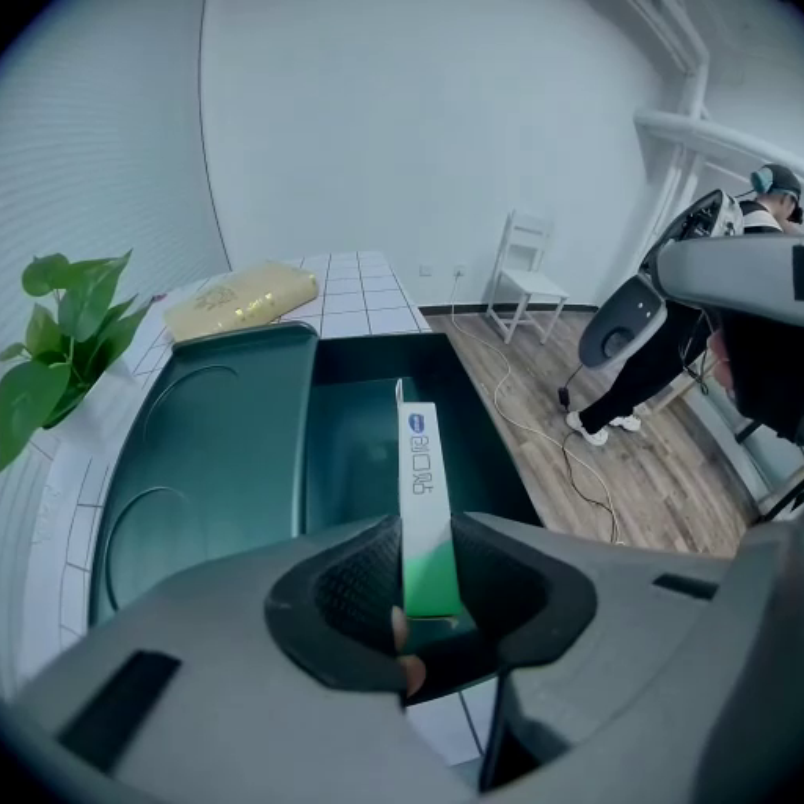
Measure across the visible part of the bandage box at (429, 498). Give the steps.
Real size ≈ 2.2 cm
Endpoints: (399, 502), (448, 496)
Apparent size = √((448 - 399)² + (502 - 496)²) = 49 px
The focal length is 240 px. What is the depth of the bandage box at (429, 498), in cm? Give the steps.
Distance = focal length · real size / apparent size = 240 · 2.2 / 49 = 10.8 cm
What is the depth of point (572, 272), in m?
1.982
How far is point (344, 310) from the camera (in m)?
0.342
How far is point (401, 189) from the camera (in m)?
1.116
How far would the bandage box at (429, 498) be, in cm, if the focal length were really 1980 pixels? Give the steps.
Distance = focal length · real size / apparent size = 1980 · 2.2 / 49 = 88.9 cm
